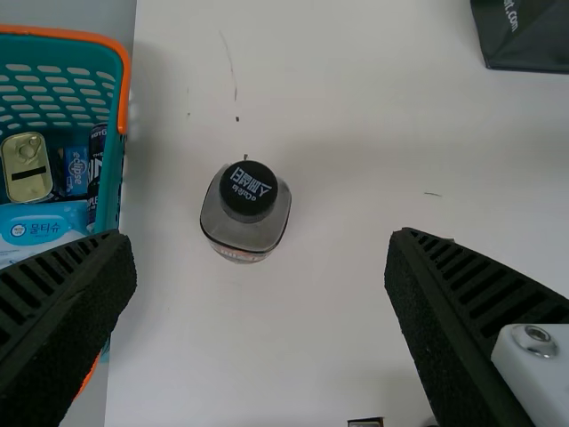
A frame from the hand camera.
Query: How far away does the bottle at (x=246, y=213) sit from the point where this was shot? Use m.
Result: 0.217 m
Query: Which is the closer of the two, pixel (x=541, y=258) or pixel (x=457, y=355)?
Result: Pixel (x=457, y=355)
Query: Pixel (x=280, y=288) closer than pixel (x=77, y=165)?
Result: Yes
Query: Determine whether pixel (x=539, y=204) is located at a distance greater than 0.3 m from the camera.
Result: Yes
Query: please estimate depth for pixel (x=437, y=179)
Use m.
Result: 0.437 m
